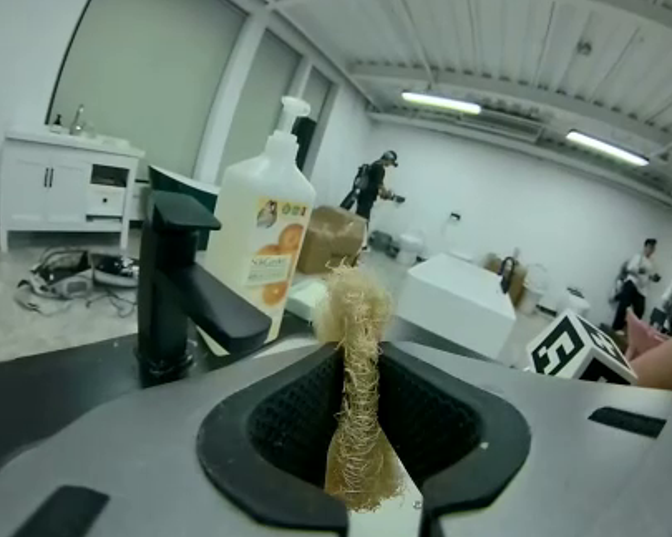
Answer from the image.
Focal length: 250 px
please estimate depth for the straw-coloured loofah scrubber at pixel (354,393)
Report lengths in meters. roughly 0.099 m
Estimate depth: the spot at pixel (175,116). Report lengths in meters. roughly 2.065 m
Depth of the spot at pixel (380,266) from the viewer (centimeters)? roughly 378.7 cm
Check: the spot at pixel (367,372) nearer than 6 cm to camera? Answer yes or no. no
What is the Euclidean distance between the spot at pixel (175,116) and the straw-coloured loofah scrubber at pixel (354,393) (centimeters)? roughly 303.2 cm
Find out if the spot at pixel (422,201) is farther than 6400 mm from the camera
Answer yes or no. no
